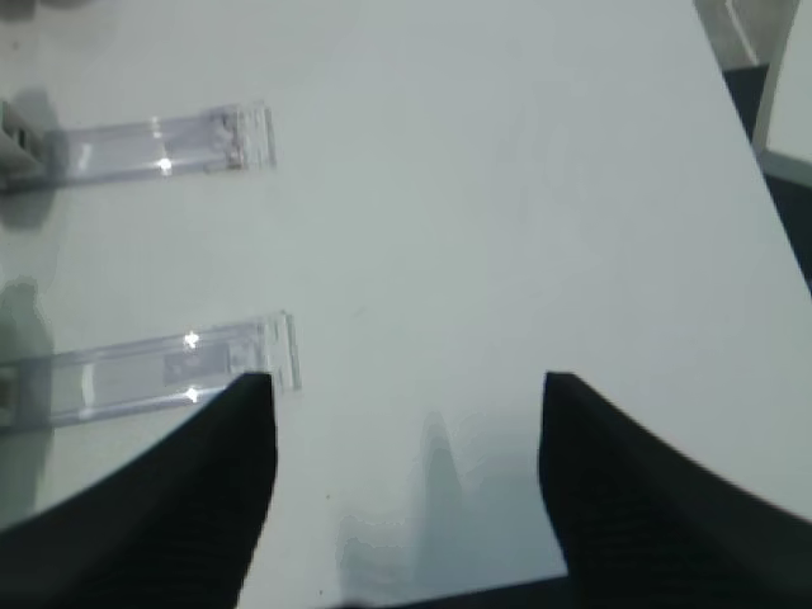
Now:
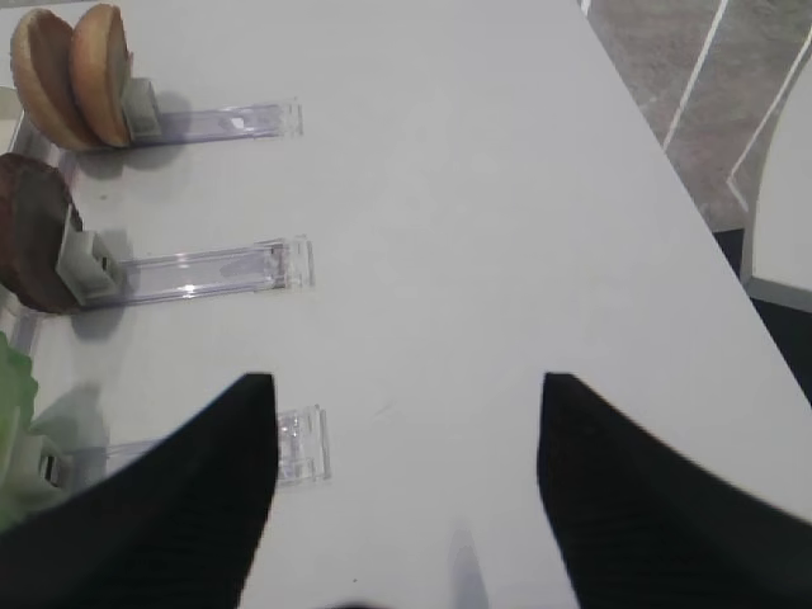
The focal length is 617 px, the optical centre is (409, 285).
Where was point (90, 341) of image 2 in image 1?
[19, 232]
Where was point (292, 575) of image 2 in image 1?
hidden
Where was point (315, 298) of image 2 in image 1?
[277, 182]
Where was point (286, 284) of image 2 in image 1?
[242, 164]
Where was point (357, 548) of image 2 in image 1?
[329, 461]
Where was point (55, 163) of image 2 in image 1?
out of view
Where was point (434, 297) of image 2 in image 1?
[414, 182]
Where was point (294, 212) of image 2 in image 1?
[249, 71]
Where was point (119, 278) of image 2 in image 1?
[45, 154]
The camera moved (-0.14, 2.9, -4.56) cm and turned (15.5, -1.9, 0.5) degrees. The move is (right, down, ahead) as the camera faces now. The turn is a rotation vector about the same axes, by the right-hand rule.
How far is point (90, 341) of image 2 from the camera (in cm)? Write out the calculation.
Match in image 1: (19, 232)
Lens distortion: small
Without the rotation = (19, 232) rotated by (-15.5, 1.9, -0.5) degrees = (42, 403)
Disparity in y = 403 − 341 = 62 px
Pixels from centre = 403 − 285 = 118 px
Depth = (focal length × move down − pixels from centre × move ahead) / disparity = (617 × 2.9 − 118 × (-4.56)) / 62 = (1789.3 − (-538.08)) / 62 = 2327.38 / 62 = 37.5 cm
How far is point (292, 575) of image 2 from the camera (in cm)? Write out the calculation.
Match in image 1: hidden, so can't triangulate
Depth ≈ 29.7 cm
